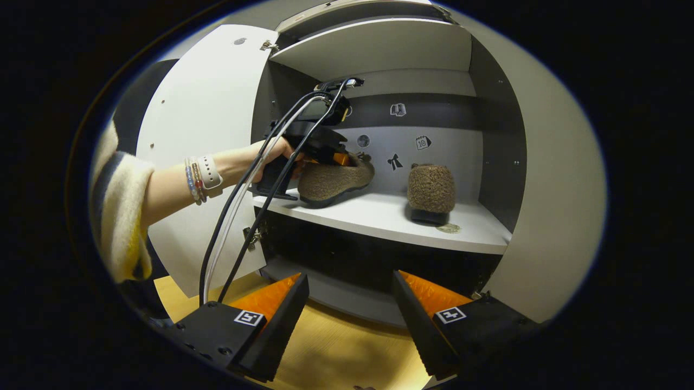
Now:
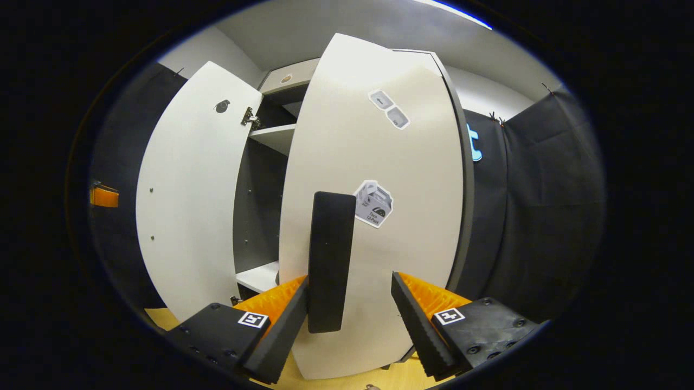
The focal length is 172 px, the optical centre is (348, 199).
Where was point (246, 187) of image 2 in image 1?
[269, 100]
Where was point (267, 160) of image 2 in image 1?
[291, 76]
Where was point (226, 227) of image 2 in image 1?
[243, 137]
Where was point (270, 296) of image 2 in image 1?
on the gripper
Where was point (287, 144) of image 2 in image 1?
[311, 61]
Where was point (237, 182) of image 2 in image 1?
[257, 95]
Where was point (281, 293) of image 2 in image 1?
on the gripper
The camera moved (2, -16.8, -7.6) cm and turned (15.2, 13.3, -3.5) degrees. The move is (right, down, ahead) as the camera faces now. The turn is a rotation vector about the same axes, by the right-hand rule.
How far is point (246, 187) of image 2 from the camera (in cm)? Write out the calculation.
Match in image 1: (269, 100)
Lens distortion: too large to triangulate
Depth ≈ 42.1 cm
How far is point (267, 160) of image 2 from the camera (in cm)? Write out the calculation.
Match in image 1: (291, 76)
Lens distortion: too large to triangulate
Depth ≈ 49.7 cm
